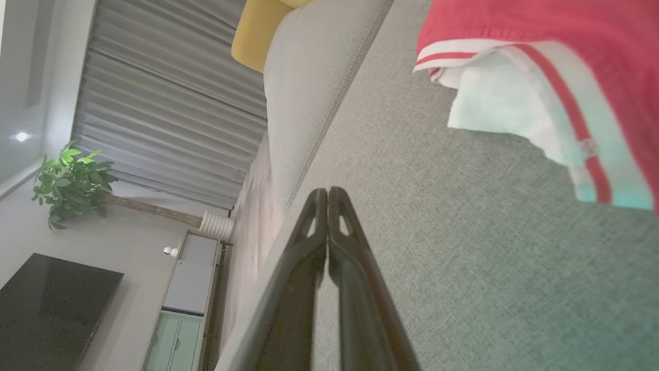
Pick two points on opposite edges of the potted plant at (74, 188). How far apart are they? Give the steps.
Physical span ≈ 66.1 cm
Edge pixels: (62, 149), (82, 214)
Span in pixels = √((82 − 62)² + (214 − 149)²) = 68 px
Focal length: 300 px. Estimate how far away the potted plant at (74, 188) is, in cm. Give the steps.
Depth = focal length × physical span ÷ span in pixels = 300 × 66.1 ÷ 68 = 291.6 cm
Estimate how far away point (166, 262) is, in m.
2.894
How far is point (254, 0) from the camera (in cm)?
242.2
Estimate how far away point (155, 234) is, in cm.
314.2
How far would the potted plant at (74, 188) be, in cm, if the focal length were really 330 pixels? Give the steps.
Depth = focal length × physical span ÷ span in pixels = 330 × 66.1 ÷ 68 = 320.8 cm
